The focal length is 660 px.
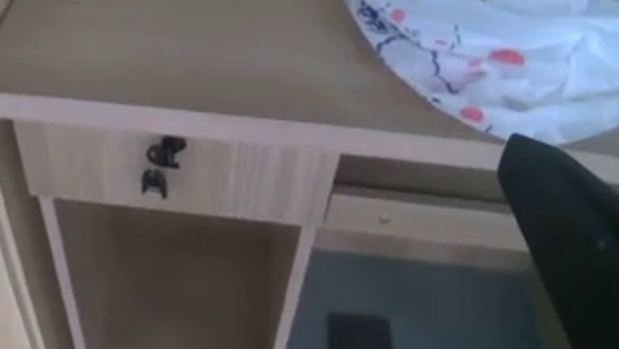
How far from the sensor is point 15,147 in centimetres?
58.5

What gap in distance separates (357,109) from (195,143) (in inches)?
5.26

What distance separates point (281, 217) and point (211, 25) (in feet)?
0.612

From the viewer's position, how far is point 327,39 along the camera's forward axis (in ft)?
1.960

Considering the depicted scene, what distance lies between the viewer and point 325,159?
1.846 ft

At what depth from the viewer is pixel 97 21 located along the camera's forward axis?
0.568m

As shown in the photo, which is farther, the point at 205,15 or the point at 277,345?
the point at 277,345

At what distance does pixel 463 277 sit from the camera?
1.254 metres

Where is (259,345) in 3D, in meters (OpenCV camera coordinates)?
(-0.075, 0.254, 0.971)

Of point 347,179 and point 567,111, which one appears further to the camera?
point 347,179

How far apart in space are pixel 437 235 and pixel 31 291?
0.446 metres

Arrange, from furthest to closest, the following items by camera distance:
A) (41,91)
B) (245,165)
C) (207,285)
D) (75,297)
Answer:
(207,285)
(75,297)
(245,165)
(41,91)

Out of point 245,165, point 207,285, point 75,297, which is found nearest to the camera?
point 245,165

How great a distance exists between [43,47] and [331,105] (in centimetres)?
24.7

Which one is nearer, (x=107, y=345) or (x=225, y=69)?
(x=225, y=69)

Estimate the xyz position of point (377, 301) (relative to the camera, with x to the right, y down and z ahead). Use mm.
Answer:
(113, 223, 1184)

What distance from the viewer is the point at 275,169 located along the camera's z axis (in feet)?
1.875

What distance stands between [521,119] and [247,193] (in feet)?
0.743

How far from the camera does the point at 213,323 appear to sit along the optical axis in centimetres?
98.1

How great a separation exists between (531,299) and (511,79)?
80.5cm

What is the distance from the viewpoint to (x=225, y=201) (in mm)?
599

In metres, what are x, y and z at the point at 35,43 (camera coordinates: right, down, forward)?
(-0.234, -0.113, 0.537)

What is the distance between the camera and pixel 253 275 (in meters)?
1.044
